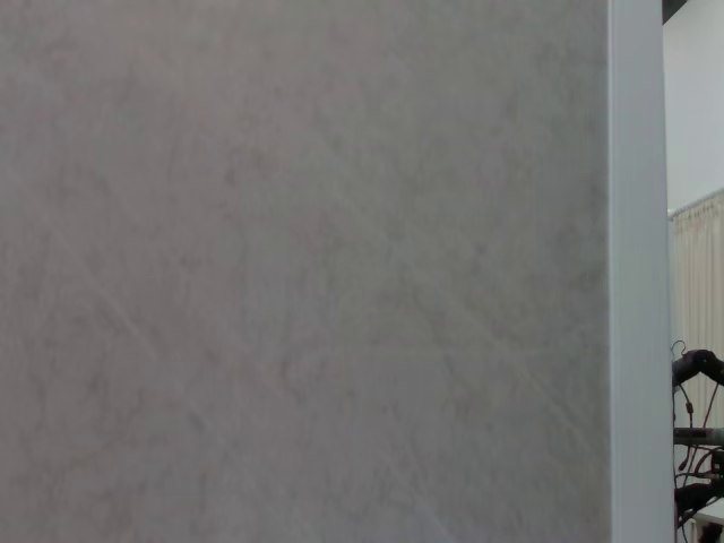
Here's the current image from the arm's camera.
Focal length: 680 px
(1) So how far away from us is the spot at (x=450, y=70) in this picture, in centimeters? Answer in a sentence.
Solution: The spot at (x=450, y=70) appears at a camera distance of 64.8 cm.
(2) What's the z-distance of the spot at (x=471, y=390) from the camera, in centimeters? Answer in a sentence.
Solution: The depth at the spot at (x=471, y=390) is 59.9 cm.
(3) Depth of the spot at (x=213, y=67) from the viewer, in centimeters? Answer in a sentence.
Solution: The range from the camera to the spot at (x=213, y=67) is 63.0 cm.
